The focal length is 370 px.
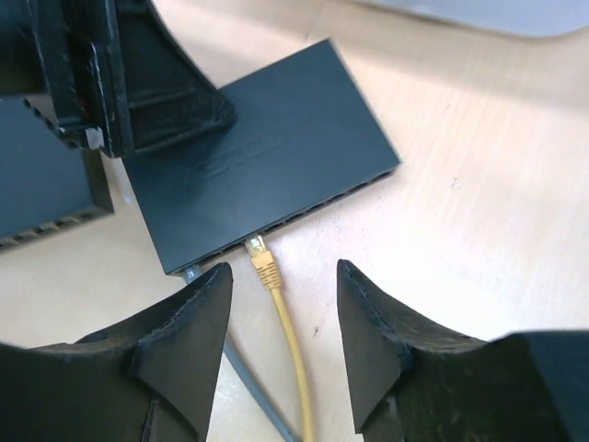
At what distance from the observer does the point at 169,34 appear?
0.558 ft

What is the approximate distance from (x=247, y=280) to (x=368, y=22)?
0.679 feet

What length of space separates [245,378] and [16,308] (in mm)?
160

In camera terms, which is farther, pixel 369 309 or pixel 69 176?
pixel 69 176

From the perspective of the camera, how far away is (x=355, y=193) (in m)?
0.241

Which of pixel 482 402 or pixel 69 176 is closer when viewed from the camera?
pixel 482 402

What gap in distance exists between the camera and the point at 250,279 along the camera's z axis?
0.233 metres

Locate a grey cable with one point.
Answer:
(249, 378)

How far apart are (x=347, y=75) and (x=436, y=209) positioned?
10.4cm

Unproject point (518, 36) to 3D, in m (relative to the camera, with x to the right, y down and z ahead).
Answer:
(0.160, -0.135, 0.259)

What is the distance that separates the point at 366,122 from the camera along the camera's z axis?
22.4cm

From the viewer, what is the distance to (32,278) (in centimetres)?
24.1

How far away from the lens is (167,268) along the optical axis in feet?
0.705

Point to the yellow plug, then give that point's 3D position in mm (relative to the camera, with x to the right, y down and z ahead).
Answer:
[264, 265], at (-20, 26, 227)

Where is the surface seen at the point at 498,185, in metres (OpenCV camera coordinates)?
(0.132, -0.025, 0.237)

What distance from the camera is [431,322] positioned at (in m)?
0.085

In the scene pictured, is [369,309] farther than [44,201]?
No

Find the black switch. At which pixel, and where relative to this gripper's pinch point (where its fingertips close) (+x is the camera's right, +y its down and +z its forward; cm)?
(277, 148), offset (-0.6, -6.5, 7.4)

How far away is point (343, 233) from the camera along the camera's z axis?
23.6 cm

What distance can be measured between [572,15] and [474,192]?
0.424 ft
